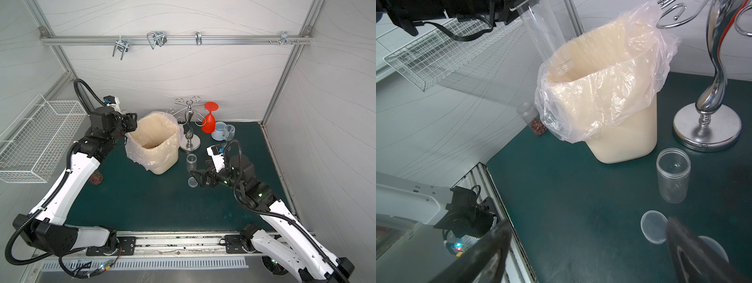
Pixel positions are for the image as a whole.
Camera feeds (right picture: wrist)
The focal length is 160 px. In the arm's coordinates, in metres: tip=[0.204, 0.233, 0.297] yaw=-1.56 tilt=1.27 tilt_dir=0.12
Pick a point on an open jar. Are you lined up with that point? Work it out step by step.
Open jar: at (673, 175)
Spot straight below the gripper: (641, 281)
Error right in the picture ≈ 0.092 m
Error up in the picture ≈ 0.115 m
Picture right, in the arm's axes = (cos(yaw), sin(yaw)) = (cos(-1.56), sin(-1.56)) = (0.011, -1.000)
Picture up, in the arm's axes = (-sin(yaw), cos(yaw)) = (1.000, 0.011)
Move = error right · picture right + error up · picture up = 0.092 · (0.011, -1.000) + 0.115 · (1.000, 0.011) = (0.116, -0.091) m
New position = tip + move = (0.204, 0.233) + (0.116, -0.091) = (0.320, 0.142) m
Length of the move = √(0.116² + (-0.091)²) = 0.147 m
Lined up (within 0.02 m)? 0.147 ≥ 0.02, so no
